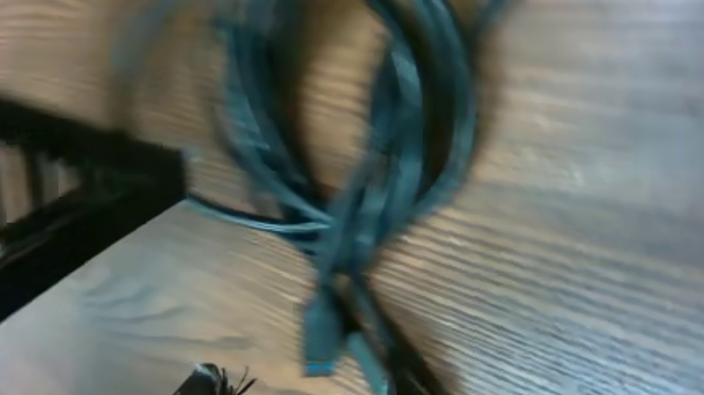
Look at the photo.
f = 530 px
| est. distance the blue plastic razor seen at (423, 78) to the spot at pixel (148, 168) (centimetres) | can't see any blue plastic razor |
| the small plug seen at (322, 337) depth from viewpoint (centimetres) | 19.6 |
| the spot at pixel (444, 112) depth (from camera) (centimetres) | 15.6 |
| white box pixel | not in frame |
